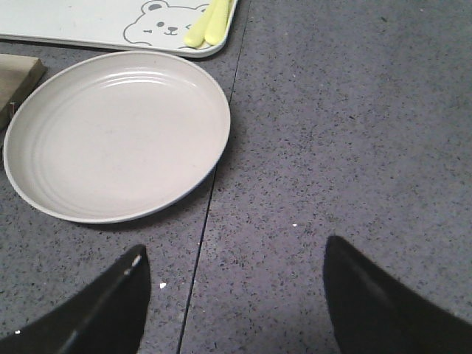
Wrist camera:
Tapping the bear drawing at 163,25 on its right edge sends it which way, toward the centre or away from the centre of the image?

away from the centre

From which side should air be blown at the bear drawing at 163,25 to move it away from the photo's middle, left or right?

right

